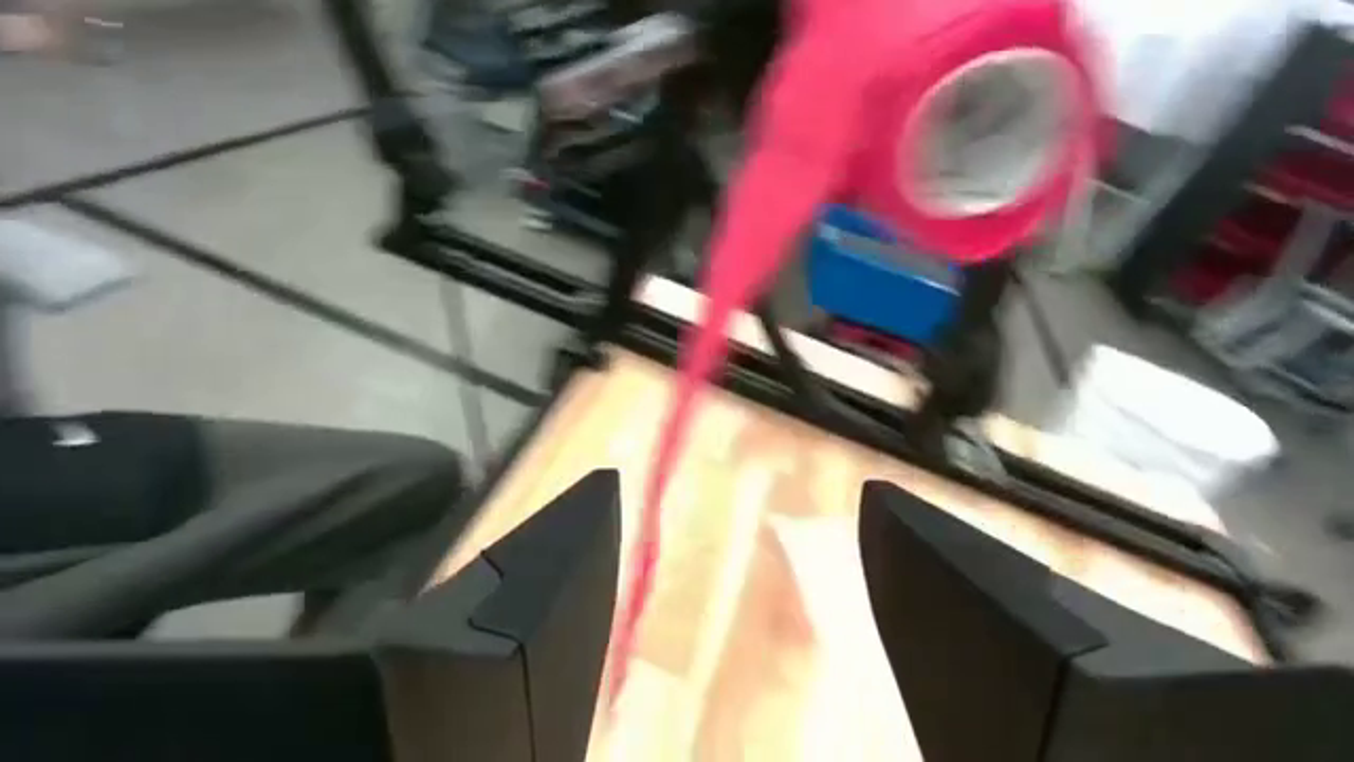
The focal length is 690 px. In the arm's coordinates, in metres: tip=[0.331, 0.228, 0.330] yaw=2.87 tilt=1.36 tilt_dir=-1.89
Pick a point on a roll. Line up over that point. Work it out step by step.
Roll: at (984, 117)
Going straight down, the gripper lands: below the picture
Error right in the picture ~ 0.031 m
Error up in the picture ~ 0.047 m
Picture right, in the arm's axes = (cos(yaw), sin(yaw)) = (cos(2.87), sin(2.87)) = (-0.963, 0.268)
Picture up, in the arm's axes = (-sin(yaw), cos(yaw)) = (-0.268, -0.963)
Move = error right * picture right + error up * picture up = 0.031 * (-0.963, 0.268) + 0.047 * (-0.268, -0.963) = (-0.042, -0.037) m
Goal = tip + move = (0.331, 0.228) + (-0.042, -0.037) = (0.289, 0.191) m
Length of the move = sqrt((-0.042)**2 + (-0.037)**2) = 0.056 m
Lined up to begin with (within 0.02 m)? 0.056 >= 0.02, so no
